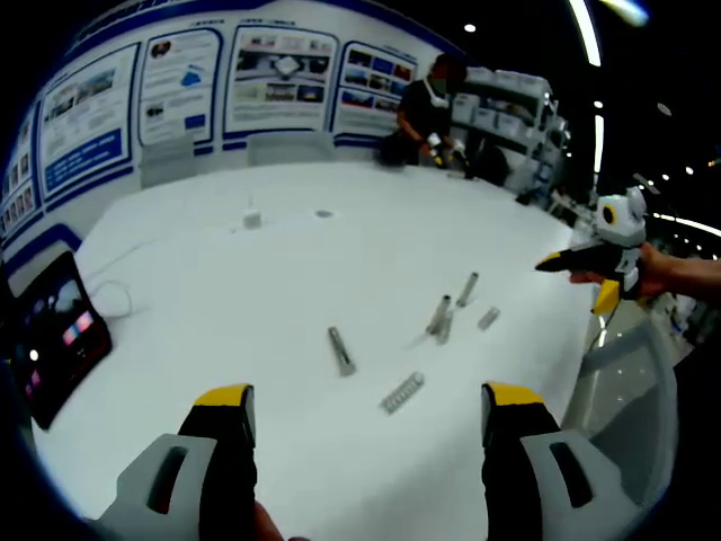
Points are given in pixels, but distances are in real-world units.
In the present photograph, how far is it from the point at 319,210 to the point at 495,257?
43.7cm

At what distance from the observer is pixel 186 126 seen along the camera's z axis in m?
1.209

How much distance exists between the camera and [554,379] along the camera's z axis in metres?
0.243

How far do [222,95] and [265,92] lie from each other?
37.0cm

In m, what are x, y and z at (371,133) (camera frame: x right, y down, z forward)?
(0.075, -1.542, 2.262)

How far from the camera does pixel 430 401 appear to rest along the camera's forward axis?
217mm

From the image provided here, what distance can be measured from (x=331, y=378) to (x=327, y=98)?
2.349 m

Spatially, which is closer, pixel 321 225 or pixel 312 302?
pixel 312 302

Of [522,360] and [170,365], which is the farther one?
[522,360]

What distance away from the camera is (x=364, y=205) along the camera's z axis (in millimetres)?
622

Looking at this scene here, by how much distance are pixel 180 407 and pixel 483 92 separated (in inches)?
127.90

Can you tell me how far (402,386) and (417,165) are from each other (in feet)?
4.992

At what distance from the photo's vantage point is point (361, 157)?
240.1 cm

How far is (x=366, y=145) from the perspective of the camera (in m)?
2.342

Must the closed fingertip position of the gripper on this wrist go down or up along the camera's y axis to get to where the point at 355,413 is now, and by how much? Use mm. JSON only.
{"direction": "down", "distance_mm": 70}

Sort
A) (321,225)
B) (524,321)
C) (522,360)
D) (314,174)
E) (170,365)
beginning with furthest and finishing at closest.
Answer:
(314,174)
(321,225)
(524,321)
(522,360)
(170,365)

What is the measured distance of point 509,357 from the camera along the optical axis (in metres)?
0.273

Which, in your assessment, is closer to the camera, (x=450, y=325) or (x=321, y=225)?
(x=450, y=325)

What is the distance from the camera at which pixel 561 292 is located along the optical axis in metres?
0.442

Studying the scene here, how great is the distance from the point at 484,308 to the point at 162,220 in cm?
72.3

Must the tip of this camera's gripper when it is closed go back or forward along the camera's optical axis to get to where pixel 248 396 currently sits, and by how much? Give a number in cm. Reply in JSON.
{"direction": "back", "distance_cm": 2.8}

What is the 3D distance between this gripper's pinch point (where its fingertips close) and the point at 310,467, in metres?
0.116

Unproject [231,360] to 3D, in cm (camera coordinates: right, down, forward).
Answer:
(-14.1, 8.9, 21.6)

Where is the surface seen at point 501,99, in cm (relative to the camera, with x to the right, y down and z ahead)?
(160.2, -205.5, 186.7)

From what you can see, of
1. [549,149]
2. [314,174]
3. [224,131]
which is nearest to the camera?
[314,174]

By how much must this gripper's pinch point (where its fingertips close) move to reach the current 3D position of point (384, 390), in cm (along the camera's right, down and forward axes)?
(1.7, 5.7, 10.7)

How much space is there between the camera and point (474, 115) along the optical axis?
6.694ft
